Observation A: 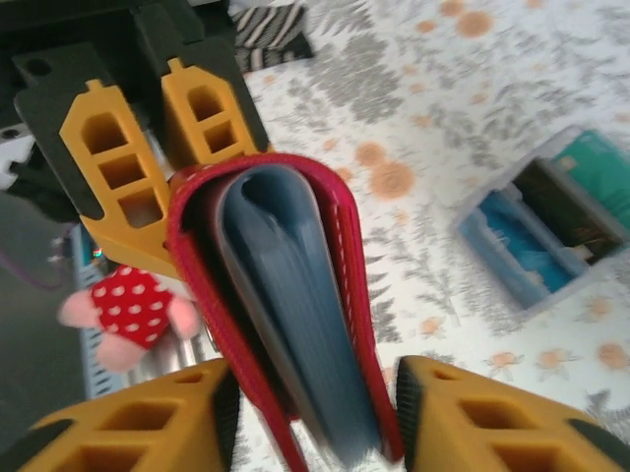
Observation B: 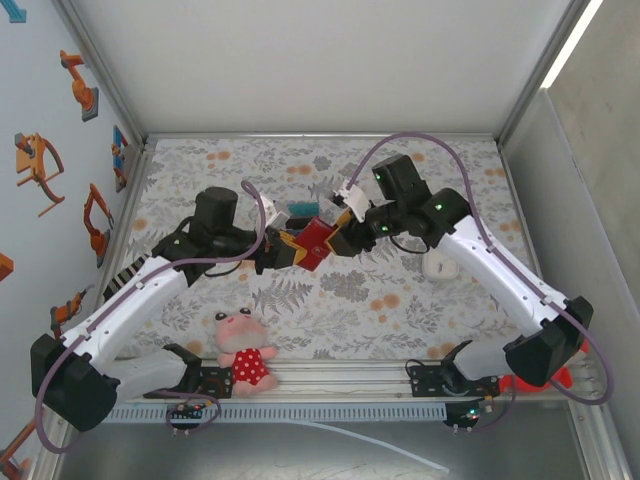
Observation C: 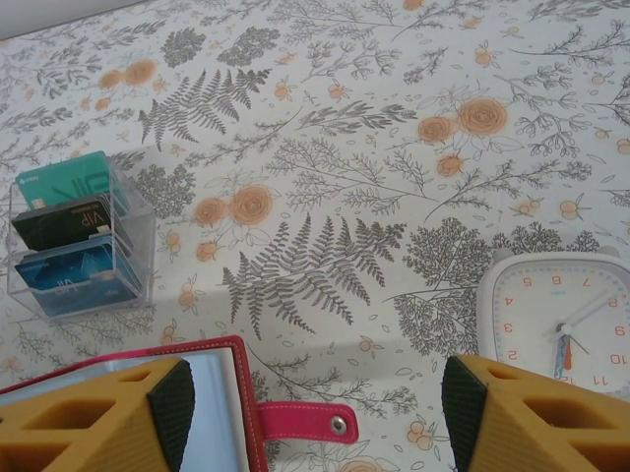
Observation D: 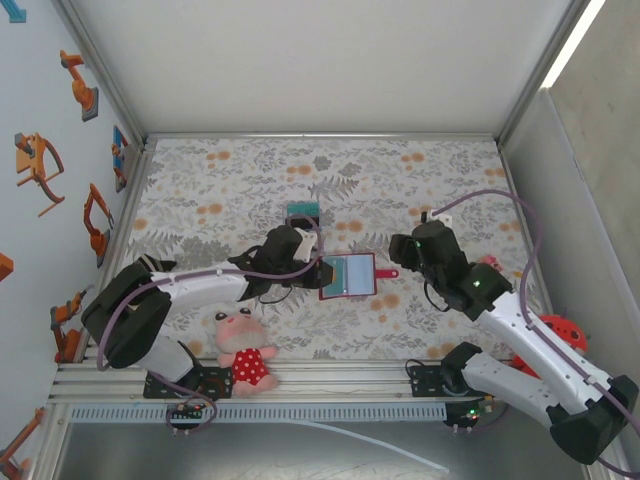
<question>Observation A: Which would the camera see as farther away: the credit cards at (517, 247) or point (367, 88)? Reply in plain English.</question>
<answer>Between the credit cards at (517, 247) and point (367, 88), the object deeper in the scene is point (367, 88).</answer>
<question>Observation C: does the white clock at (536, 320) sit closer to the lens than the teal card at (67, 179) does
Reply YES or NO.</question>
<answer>YES</answer>
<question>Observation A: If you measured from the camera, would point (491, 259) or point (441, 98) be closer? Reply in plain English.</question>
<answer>Between point (491, 259) and point (441, 98), the one closer to the camera is point (491, 259).</answer>
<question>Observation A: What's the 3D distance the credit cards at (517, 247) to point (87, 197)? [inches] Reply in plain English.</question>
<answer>Point (87, 197) lies at a distance from the credit cards at (517, 247) of about 12.1 in.</answer>
